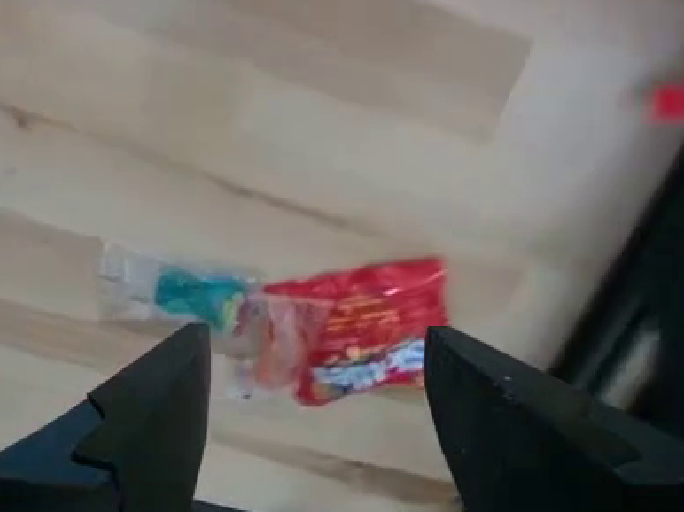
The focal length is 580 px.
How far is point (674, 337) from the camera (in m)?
0.229
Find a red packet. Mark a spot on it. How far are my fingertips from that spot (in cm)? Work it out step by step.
Where the fingertips would meet: pixel (333, 357), depth ≈ 10.9 cm
Red packet: pixel (385, 296), depth ≈ 26.2 cm
Ahead = object depth − fingertip depth = 26.2 − 10.9 = 15.3 cm
Right of the fingertips ≈ 3.8 cm
Down from the fingertips ≈ -0.1 cm
Distance = √(ahead² + right² + down²) = √(15.3² + 3.8² + (-0.1)²) = 15.8 cm
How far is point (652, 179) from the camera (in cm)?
24.9
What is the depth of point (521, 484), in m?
0.076
